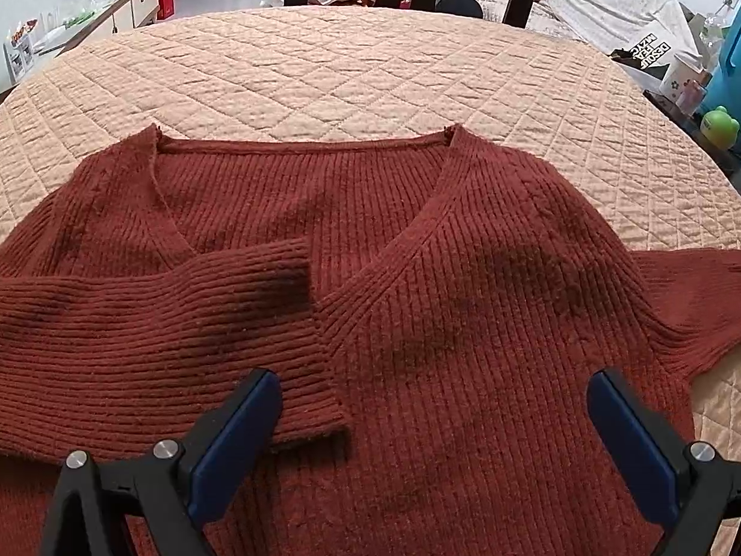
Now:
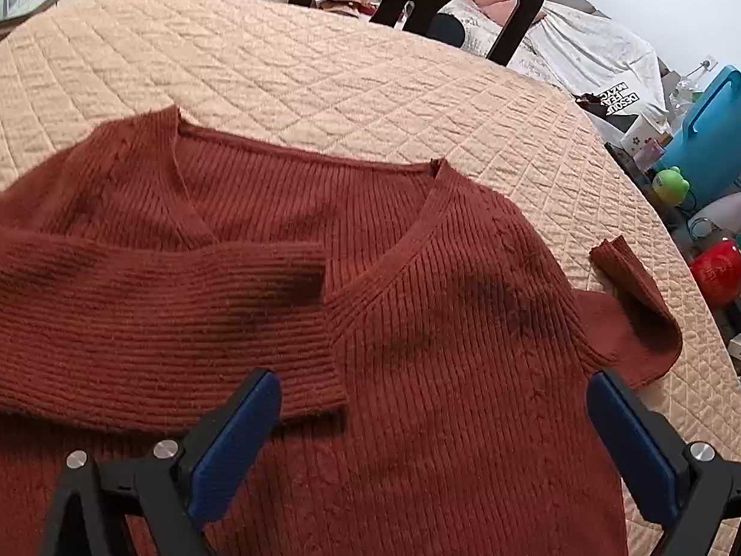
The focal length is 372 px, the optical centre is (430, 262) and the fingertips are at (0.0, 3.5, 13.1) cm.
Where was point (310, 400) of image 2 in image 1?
[301, 424]
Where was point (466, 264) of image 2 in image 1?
[493, 238]
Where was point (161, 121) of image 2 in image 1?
[140, 143]
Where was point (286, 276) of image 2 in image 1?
[263, 282]
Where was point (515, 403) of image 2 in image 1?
[571, 403]
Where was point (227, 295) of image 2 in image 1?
[199, 313]
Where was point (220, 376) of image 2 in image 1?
[198, 405]
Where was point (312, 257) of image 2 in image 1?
[292, 255]
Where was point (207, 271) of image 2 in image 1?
[181, 289]
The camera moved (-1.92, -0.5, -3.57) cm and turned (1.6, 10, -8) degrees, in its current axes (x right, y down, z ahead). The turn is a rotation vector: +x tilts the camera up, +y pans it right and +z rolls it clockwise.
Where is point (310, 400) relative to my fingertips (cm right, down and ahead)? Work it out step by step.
Match in image 1: (301, 424)
Lens distortion: large, but it has little effect on this depth
Without the rotation = (301, 424) rotated by (-1.6, -10, 8) degrees = (195, 425)
Parallax in x = 195 - 310 = -115 px
Pixels from centre = 195 - 430 = -235 px
Depth = (focal length * move right - pixels from centre * move ahead) / parallax = (372 * (-1.92) - (-235) * (-3.57)) / (-115) = (-714.24 - 838.95) / (-115) = -1553.19 / (-115) = 13.5 cm
Right of the camera ≈ -4.8 cm
Down from the camera ≈ 5.5 cm
Offset = (right, down, depth) - fingertips = (-4.8, 5.5, 13.5) - (0.0, 3.5, 13.1) = (-4.8, 2.0, 0.4) cm
Between the fingers? no
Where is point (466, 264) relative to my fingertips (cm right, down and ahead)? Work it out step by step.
Match in image 1: (493, 238)
Lens distortion: small
Without the rotation = (493, 238) rotated by (-1.6, -10, 8) degrees = (430, 253)
Parallax in x = 430 - 466 = -36 px
Pixels from centre = 430 - 430 = 0 px
Depth = (focal length * move right - pixels from centre * move ahead) / parallax = (372 * (-1.92) - 0 * (-3.57)) / (-36) = (-714.24 - 0) / (-36) = -714.24 / (-36) = 19.8 cm
Right of the camera = (x - centre x) * depth / focal length = (466 - 430) * 19.8 / 372 = 1.9 cm
Down from the camera = (y - centre y) * depth / focal length = (264 - 262) * 19.8 / 372 = 0.1 cm
Offset = (right, down, depth) - fingertips = (1.9, 0.1, 19.8) - (0.0, 3.5, 13.1) = (1.9, -3.4, 6.7) cm
Between the fingers? no
